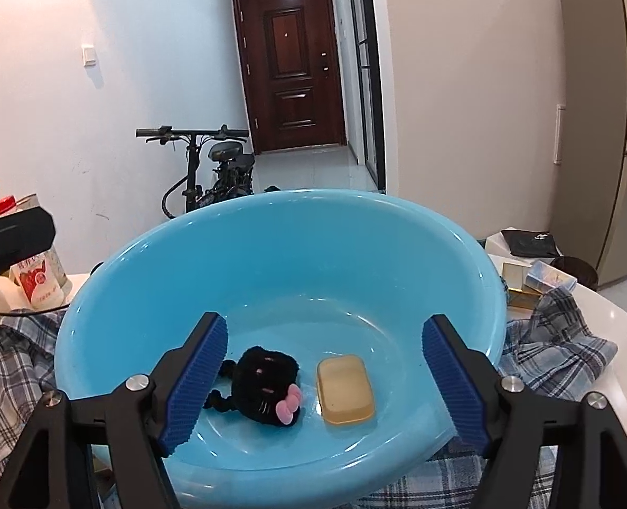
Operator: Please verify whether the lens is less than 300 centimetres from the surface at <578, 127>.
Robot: yes
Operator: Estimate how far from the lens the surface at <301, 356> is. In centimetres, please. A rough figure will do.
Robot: Roughly 29 centimetres from the viewpoint.
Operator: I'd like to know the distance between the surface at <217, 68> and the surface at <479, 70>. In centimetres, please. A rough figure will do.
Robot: I get 236 centimetres.
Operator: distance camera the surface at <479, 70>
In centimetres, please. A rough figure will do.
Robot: I'd estimate 115 centimetres.
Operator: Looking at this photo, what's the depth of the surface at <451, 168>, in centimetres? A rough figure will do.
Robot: The surface at <451, 168> sits about 141 centimetres away.
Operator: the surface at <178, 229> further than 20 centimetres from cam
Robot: yes
